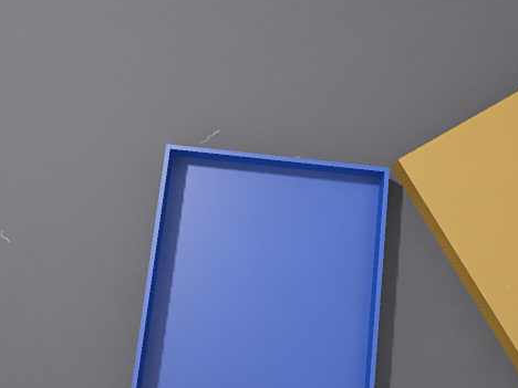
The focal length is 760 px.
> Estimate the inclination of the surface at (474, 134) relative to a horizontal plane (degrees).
0°
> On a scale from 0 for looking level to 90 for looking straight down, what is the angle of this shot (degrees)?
81°
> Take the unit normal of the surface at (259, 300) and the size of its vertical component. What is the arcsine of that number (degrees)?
90°
